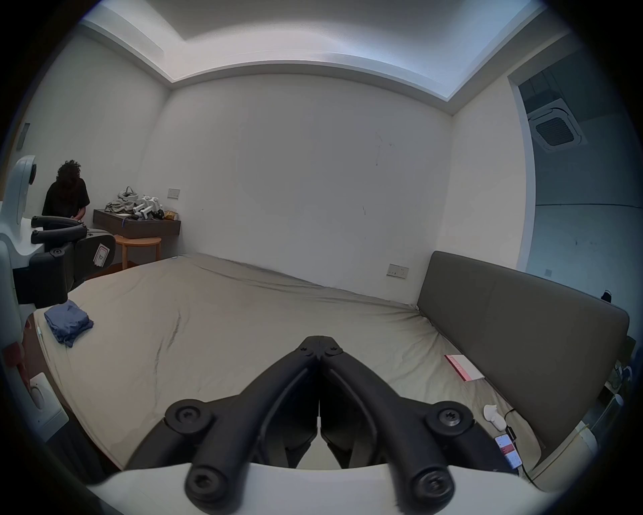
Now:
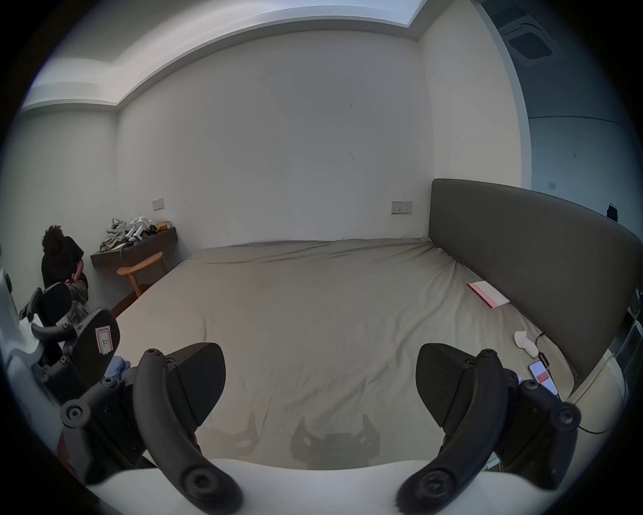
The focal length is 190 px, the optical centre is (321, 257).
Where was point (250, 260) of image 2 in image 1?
[241, 279]
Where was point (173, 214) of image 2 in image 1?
[183, 208]
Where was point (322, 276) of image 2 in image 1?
[305, 315]
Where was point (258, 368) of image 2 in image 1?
[219, 379]
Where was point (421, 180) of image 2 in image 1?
[422, 250]
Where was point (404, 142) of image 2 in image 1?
[416, 211]
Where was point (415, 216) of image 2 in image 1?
[408, 283]
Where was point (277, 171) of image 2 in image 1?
[293, 205]
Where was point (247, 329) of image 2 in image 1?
[219, 340]
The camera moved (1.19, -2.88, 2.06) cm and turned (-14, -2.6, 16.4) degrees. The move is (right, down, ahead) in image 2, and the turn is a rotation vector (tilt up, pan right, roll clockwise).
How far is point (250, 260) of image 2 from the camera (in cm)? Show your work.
In image 1: (241, 279)
Lens distortion: small
With the camera's turn undone = (241, 279) rotated by (14, 2.6, -16.4) degrees = (254, 253)
Parallax in y = 253 - 260 = -7 px, too small to triangulate
Depth ≈ 120.9 cm
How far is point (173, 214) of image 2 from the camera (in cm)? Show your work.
In image 1: (183, 208)
Lens distortion: too large to triangulate
Depth ≈ 140.3 cm
